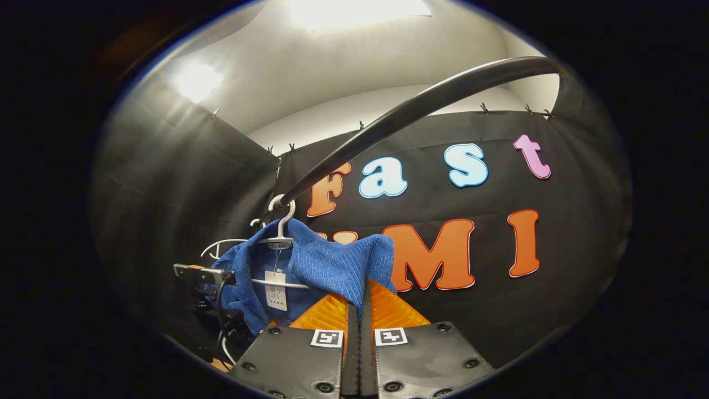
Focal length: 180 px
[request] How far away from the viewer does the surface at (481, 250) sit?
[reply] ~52.9 cm
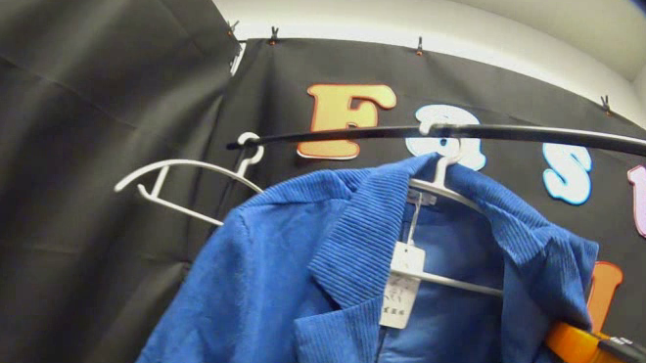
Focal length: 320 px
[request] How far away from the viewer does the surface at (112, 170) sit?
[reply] ~61.4 cm
